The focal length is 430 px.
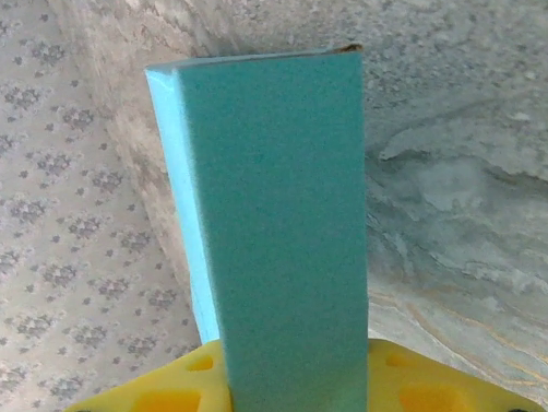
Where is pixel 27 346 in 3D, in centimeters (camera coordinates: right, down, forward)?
(-38.9, 22.3, 69.2)

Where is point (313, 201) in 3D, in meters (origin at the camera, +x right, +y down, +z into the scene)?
(0.006, -0.001, 0.064)

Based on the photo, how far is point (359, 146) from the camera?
0.063 m

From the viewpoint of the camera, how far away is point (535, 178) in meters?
0.094

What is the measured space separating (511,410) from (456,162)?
0.067 m

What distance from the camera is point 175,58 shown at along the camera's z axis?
275mm

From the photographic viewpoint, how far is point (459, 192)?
0.381 ft

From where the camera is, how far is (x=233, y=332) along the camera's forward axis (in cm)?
6.8

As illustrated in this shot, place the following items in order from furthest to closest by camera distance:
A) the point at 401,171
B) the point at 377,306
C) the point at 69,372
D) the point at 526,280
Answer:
the point at 69,372
the point at 377,306
the point at 401,171
the point at 526,280

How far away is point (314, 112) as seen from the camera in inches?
2.34

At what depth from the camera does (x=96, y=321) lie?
28.78 inches

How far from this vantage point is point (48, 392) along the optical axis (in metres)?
0.700

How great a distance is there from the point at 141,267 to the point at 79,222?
0.417 feet

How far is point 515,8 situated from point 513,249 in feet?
0.193

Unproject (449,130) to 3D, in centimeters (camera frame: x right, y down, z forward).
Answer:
(4.6, -2.0, 11.0)

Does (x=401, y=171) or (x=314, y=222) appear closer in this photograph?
(x=314, y=222)

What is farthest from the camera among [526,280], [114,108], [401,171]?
[114,108]

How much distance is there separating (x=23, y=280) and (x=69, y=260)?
7.1 cm

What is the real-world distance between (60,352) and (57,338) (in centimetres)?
2.4

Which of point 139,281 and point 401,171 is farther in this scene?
point 139,281

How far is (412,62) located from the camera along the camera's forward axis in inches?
4.39

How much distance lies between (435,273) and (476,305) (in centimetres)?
1.7
